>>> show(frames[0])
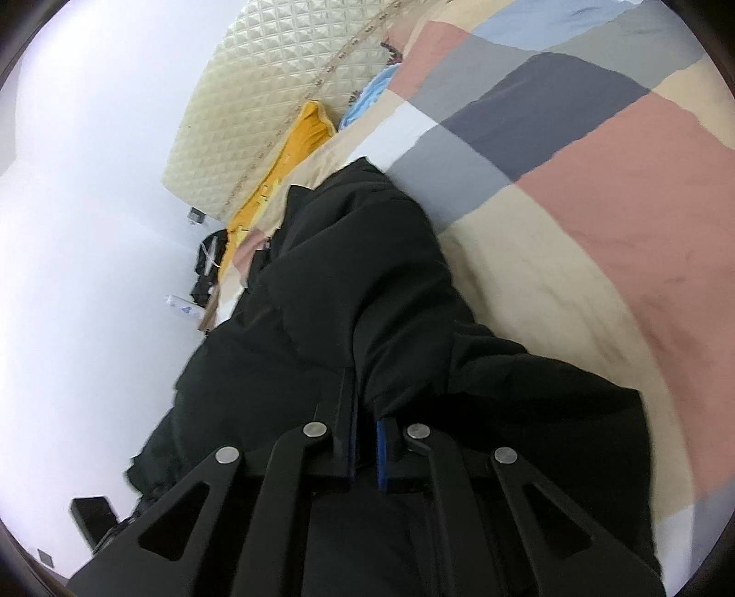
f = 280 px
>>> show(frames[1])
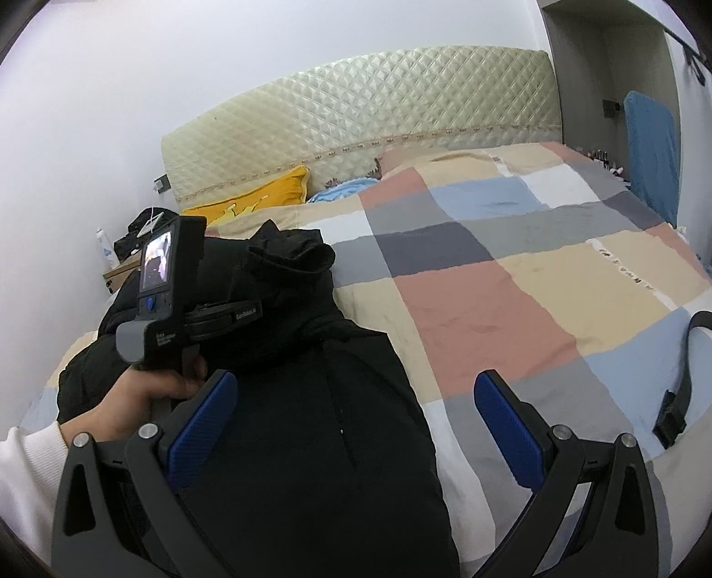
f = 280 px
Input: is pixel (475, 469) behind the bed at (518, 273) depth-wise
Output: No
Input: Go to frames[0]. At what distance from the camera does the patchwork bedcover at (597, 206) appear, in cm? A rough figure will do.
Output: About 12 centimetres
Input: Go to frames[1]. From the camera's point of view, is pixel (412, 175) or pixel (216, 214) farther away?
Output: Pixel (216, 214)
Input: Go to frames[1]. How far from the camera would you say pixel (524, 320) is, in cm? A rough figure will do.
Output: About 31 centimetres
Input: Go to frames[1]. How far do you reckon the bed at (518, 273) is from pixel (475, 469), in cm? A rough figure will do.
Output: About 31 centimetres
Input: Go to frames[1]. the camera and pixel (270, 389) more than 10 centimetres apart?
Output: Yes
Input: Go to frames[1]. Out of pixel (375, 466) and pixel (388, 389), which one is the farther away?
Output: Pixel (388, 389)
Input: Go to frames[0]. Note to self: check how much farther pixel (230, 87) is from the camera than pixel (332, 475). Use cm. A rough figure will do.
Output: About 54 centimetres
